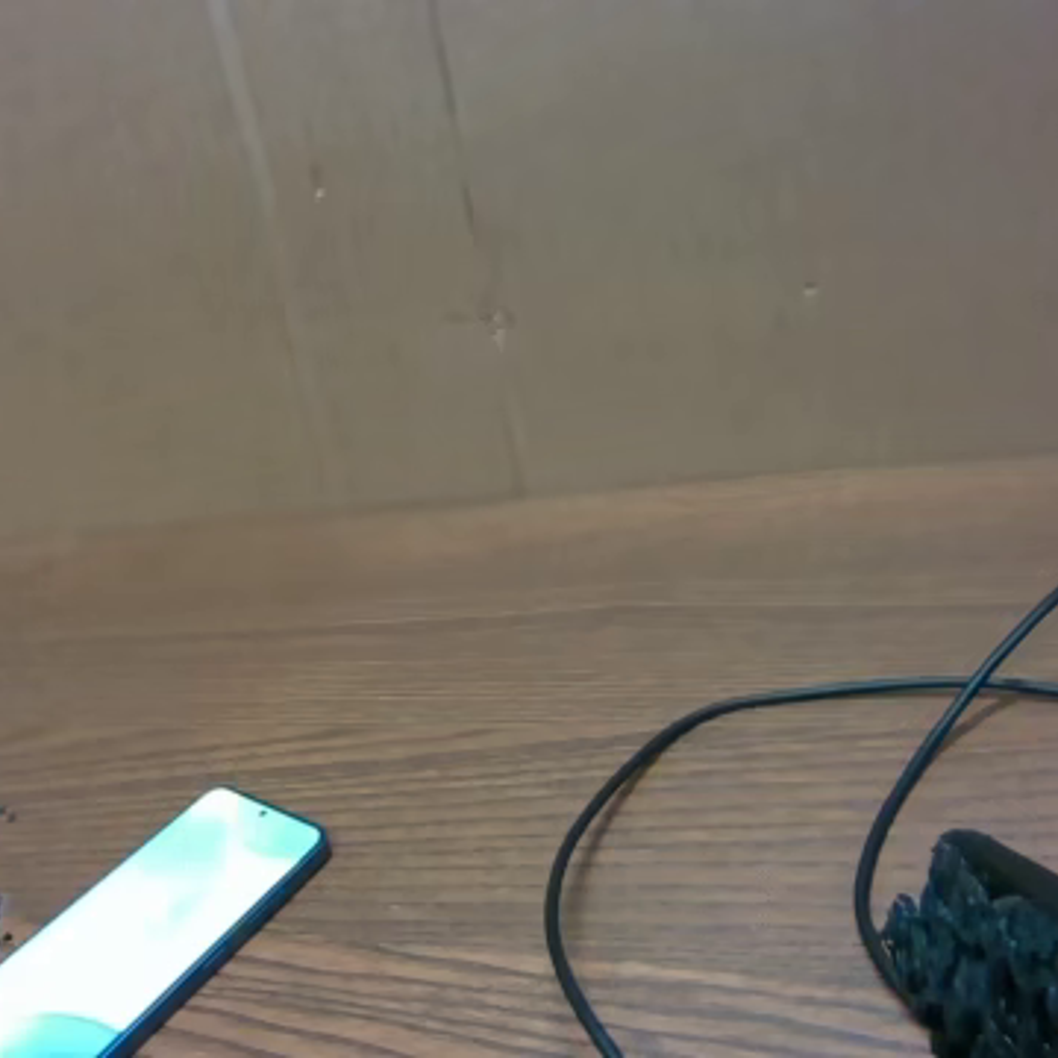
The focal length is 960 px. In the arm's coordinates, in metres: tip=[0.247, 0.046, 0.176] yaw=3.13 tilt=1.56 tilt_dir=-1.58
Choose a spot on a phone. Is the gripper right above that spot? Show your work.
Phone: at (92, 985)
Spot straight below the gripper: below the image
Error right in the image ≈ -0.172 m
Error up in the image ≈ 0.158 m
Image right, in the arm's axes = (cos(yaw), sin(yaw)) = (cos(3.13), sin(3.13)) = (-1.000, 0.012)
Image up, in the arm's axes = (-sin(yaw), cos(yaw)) = (-0.012, -1.000)
Move = error right · image right + error up · image up = -0.172 · (-1.000, 0.012) + 0.158 · (-0.012, -1.000) = (0.170, -0.160) m
Goal = tip + move = (0.247, 0.046) + (0.170, -0.160) = (0.417, -0.114) m
Length of the move = √(0.170² + (-0.160)²) = 0.233 m
Lined up (within 0.02 m)? 0.233 ≥ 0.02, so no
